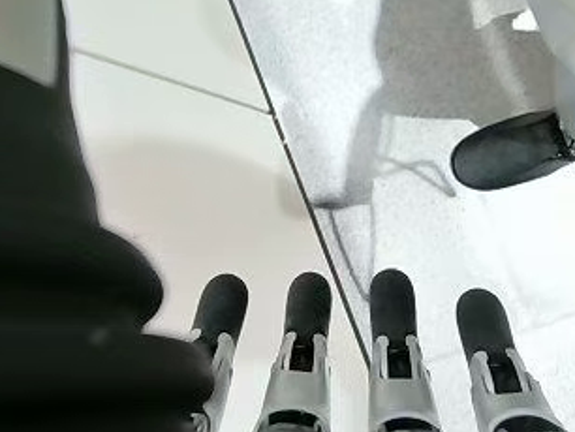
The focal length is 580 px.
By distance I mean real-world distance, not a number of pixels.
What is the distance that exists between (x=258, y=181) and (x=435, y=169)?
0.22m

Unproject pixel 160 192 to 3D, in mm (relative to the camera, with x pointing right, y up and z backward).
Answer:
(-68, 13, -325)

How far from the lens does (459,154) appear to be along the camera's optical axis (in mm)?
581

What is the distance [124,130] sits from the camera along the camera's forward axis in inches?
12.44

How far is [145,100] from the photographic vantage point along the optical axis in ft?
1.14

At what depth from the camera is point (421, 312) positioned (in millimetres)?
598

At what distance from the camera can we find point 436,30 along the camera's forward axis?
58.9 centimetres

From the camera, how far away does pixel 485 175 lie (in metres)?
0.57

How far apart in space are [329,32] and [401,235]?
0.23 meters

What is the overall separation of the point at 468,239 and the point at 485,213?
1.24 inches

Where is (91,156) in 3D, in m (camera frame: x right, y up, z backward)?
(-0.090, 0.028, -0.282)

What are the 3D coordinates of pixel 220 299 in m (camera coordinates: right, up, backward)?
(-0.015, -0.019, -0.140)

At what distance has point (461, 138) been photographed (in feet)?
1.92

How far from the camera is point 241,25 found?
585 mm

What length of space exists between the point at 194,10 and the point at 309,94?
184 mm

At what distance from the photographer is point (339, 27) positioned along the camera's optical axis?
2.007 ft
